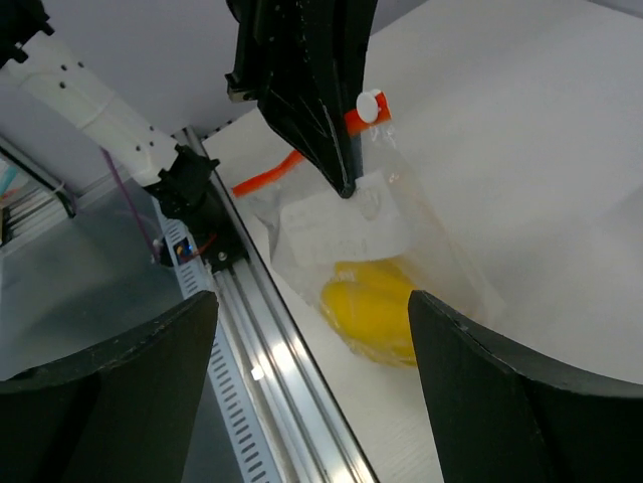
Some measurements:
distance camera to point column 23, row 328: 67.9 centimetres
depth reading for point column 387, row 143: 21.3 centimetres
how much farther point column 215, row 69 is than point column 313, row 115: 56.7 centimetres
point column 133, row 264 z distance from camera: 67.6 centimetres
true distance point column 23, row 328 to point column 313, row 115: 72.0 centimetres
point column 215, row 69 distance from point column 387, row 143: 70.2 centimetres
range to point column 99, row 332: 61.7 centimetres
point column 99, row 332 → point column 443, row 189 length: 56.8 centimetres
